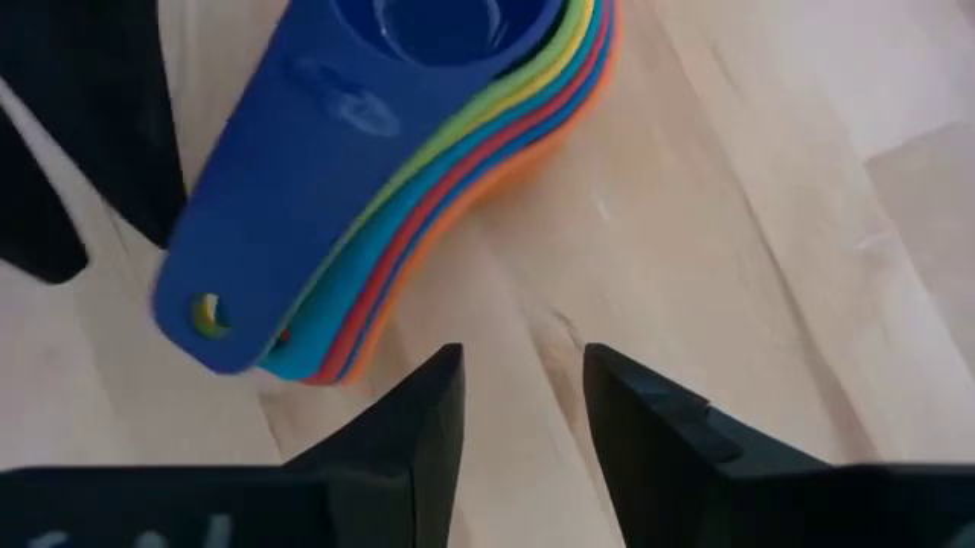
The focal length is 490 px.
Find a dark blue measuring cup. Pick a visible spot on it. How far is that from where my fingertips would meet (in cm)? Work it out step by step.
Where the fingertips would meet: at (533, 360), depth ≈ 10.9 cm
Dark blue measuring cup: at (377, 66), depth ≈ 10.9 cm
Ahead = object depth - fingertip depth = 10.9 - 10.9 = 0.0 cm
Right of the fingertips ≈ -3.4 cm
Down from the fingertips ≈ -6.5 cm
Distance = sqrt(ahead^2 + right^2 + down^2) = sqrt(0.0^2 + (-3.4)^2 + (-6.5)^2) = 7.3 cm
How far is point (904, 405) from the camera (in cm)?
17.5
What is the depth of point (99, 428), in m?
0.16
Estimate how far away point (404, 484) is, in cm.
5.4
